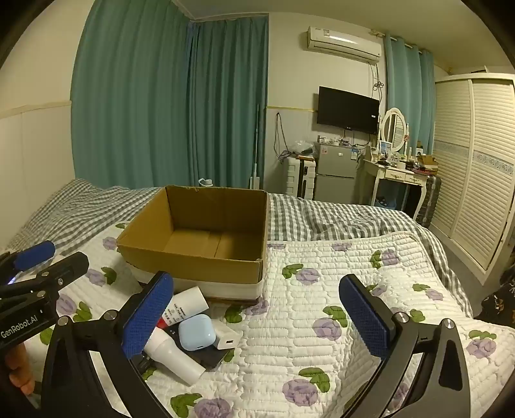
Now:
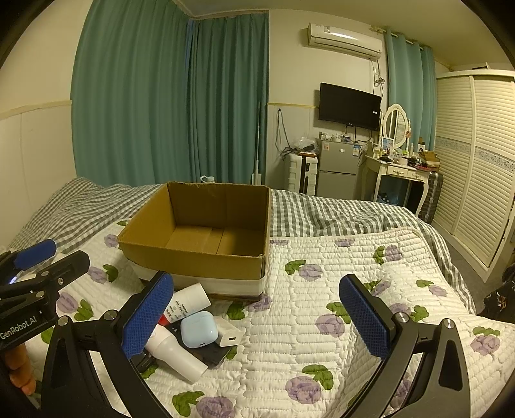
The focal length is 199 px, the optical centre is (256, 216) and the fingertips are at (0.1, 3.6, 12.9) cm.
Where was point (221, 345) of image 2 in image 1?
[219, 347]
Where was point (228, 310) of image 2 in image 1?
[225, 314]
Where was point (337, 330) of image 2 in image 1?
[333, 333]
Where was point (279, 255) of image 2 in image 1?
[276, 259]
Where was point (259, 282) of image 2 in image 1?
[257, 285]
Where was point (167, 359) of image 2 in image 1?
[165, 362]
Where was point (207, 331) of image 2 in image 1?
[205, 334]
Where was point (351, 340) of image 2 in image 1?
[347, 343]
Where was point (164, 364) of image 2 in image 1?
[162, 366]
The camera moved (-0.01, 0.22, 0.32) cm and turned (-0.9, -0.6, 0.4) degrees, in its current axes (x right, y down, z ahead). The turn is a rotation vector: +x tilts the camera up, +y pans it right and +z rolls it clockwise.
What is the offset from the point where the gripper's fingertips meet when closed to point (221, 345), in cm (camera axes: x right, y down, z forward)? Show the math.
Match in image 1: (219, 347)
Lens distortion: too large to triangulate
Depth by eye ≈ 21.6 cm
Right of the camera ≈ -4.6 cm
Down from the camera ≈ 16.8 cm
Offset = (right, down, depth) - fingertips = (-4.6, 16.8, 21.6) - (0.1, 3.6, 12.9) = (-4.7, 13.2, 8.7) cm
If I closed now, would that point be between the fingertips? no
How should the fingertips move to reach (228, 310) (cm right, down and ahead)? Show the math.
Match in image 1: (225, 314)
Lens distortion: small
Corrected for the turn = (225, 314) rotated by (0.9, 0.6, -0.4) degrees = (228, 310)
Parallax in x = 228 - 228 = 0 px, too small to triangulate
Depth by eye ≈ 28.4 cm
Right of the camera ≈ -4.5 cm
Down from the camera ≈ 14.8 cm
Offset = (right, down, depth) - fingertips = (-4.5, 14.8, 28.4) - (0.1, 3.6, 12.9) = (-4.6, 11.2, 15.5) cm
If I closed now, would that point be between the fingertips? no
